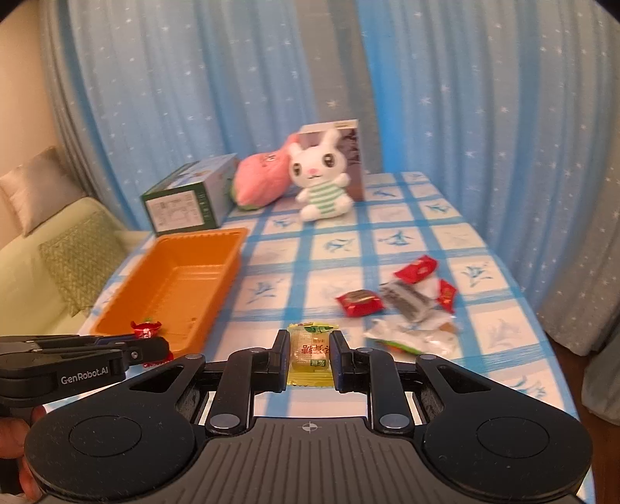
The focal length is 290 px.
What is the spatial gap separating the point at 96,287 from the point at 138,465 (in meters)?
1.403

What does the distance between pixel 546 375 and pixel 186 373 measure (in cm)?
38.2

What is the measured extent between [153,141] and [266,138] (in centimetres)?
55.3

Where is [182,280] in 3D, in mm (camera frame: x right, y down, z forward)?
(-247, 22, 536)

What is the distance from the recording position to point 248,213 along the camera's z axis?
73.1 centimetres

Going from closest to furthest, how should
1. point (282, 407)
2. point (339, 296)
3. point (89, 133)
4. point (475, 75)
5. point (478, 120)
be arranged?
point (282, 407)
point (339, 296)
point (475, 75)
point (478, 120)
point (89, 133)

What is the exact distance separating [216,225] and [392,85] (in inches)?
24.66

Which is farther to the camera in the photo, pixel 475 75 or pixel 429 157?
pixel 429 157

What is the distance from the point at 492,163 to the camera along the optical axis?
2.205ft

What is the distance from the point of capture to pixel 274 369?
0.092 m

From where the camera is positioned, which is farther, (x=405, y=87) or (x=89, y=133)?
(x=89, y=133)

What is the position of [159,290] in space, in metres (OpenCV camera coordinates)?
(-0.292, 0.042, 0.517)

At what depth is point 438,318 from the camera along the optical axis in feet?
1.199

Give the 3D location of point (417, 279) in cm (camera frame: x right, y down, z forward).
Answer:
(16.6, 1.6, 42.1)

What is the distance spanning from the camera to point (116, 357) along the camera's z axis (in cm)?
13.5

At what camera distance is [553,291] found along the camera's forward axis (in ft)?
2.887

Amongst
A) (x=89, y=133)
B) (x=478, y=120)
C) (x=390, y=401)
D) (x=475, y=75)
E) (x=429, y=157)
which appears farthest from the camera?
(x=89, y=133)

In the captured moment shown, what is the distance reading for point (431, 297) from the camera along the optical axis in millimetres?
395

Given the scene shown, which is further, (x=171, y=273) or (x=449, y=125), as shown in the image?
(x=449, y=125)

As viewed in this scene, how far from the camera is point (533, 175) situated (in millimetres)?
660

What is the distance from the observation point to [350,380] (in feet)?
0.302

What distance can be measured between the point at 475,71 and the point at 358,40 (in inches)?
12.93

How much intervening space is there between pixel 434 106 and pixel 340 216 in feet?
1.459
